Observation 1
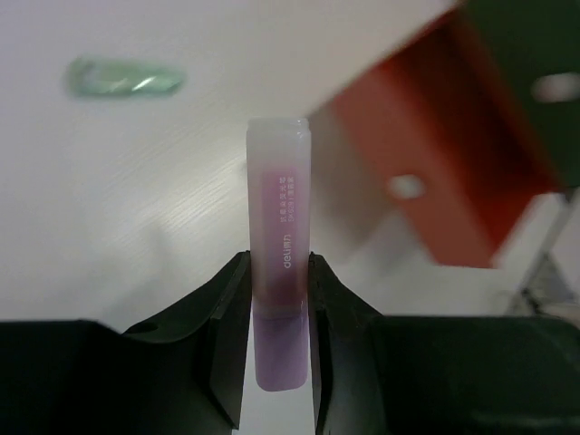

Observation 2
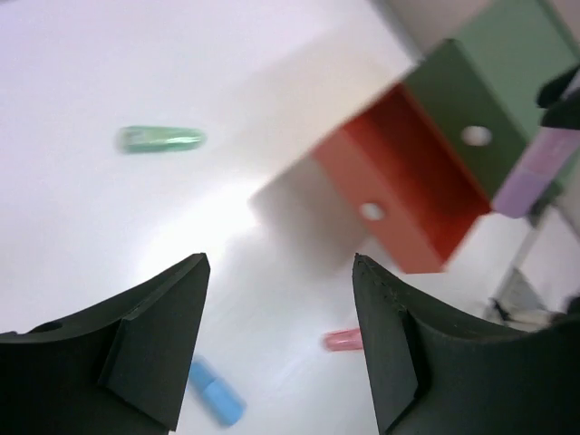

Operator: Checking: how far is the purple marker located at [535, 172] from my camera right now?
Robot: 0.232 m
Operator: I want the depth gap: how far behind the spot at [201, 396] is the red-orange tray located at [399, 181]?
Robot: 0.091 m
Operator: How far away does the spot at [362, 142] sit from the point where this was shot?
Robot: 0.434 m
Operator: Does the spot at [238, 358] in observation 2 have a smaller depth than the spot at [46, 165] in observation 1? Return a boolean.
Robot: false
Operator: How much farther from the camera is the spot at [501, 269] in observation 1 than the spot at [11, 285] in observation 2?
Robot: 0.182 m
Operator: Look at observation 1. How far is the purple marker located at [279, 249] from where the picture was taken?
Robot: 0.136 m
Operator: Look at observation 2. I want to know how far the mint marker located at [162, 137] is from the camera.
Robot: 0.398 m
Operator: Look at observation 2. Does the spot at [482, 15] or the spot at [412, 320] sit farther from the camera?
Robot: the spot at [482, 15]
